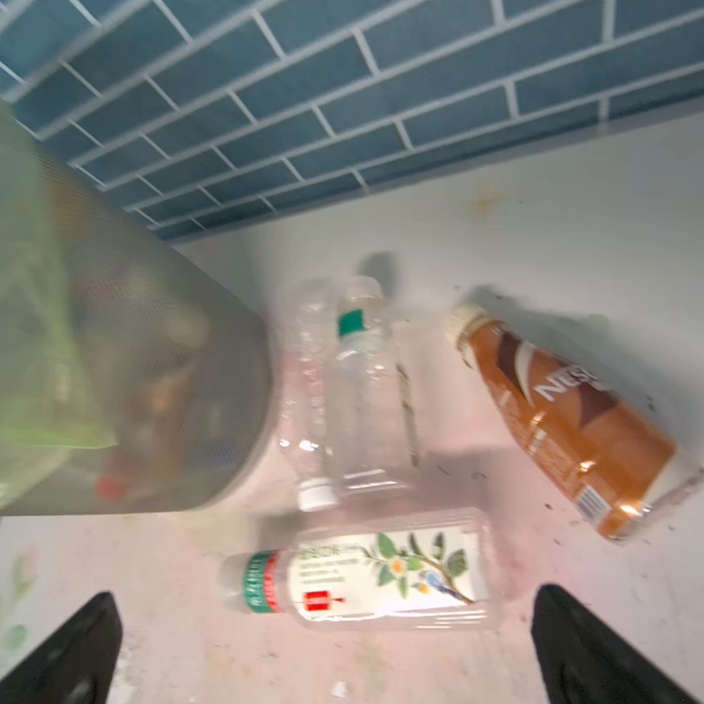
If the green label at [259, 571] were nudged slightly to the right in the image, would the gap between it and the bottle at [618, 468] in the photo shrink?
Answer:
yes
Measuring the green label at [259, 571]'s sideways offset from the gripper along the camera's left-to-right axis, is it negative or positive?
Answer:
negative
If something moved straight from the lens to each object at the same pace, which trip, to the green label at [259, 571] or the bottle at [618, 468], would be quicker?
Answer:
the bottle
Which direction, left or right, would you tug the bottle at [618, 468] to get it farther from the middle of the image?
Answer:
right
